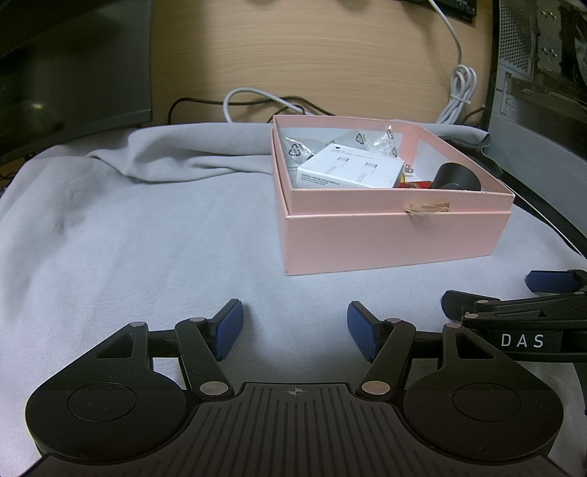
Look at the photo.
Could you estimate how far the surface at [164, 218] is from the camera (inches)? Answer in JSON.
Answer:
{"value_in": 9.8}
Estimate the real-world distance between the surface at [315, 343] and the surface at [509, 312]. I need it in inches. Answer in JSON.
Answer:
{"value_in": 4.1}
What's the depth to the surface at [509, 312] (inches)? Answer in JSON.
Answer:
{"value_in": 3.8}
Camera distance of the surface at [315, 343] (inches)? Answer in JSON.
Answer:
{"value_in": 5.9}
